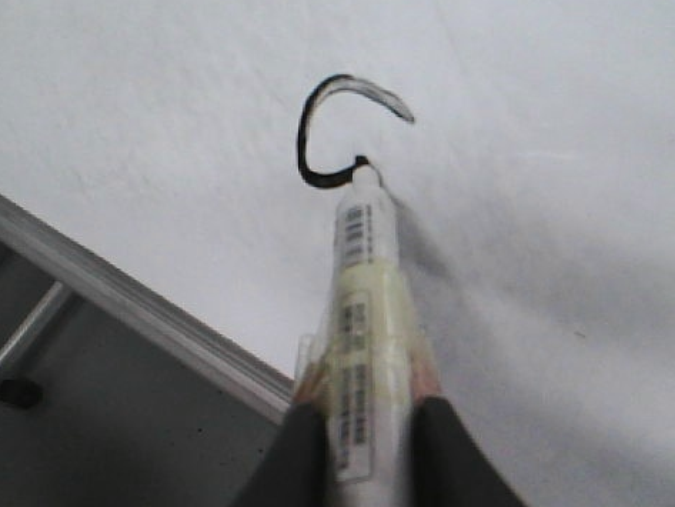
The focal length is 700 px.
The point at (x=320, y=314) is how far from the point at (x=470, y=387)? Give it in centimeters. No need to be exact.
5
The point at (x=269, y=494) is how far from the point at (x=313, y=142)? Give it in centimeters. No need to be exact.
12
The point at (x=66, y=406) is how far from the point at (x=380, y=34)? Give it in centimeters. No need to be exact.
118
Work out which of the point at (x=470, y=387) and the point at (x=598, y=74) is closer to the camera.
point at (x=598, y=74)
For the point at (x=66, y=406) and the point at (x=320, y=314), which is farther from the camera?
point at (x=66, y=406)
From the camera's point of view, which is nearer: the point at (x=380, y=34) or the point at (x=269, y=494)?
point at (x=269, y=494)
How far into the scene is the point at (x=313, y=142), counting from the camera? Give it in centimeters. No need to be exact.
19
